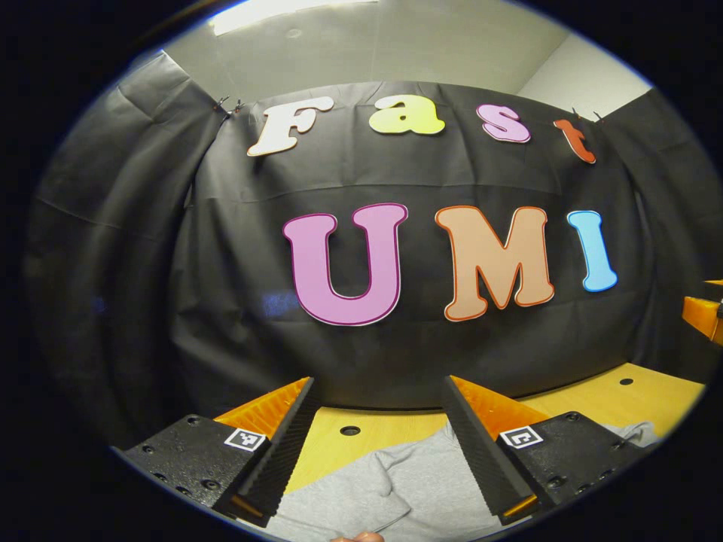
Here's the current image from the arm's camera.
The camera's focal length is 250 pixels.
Prompt: hey which is further back, the black cloth wall at 387,361 or the spot at pixel 468,429
A. the spot at pixel 468,429
B. the black cloth wall at 387,361
Response: B

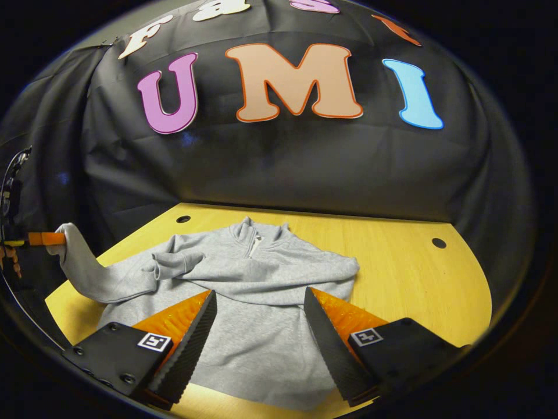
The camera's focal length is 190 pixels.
Prompt: hey which is further back, the yellow wooden table at 407,279 or the spot at pixel 161,148
A. the spot at pixel 161,148
B. the yellow wooden table at 407,279
Response: A

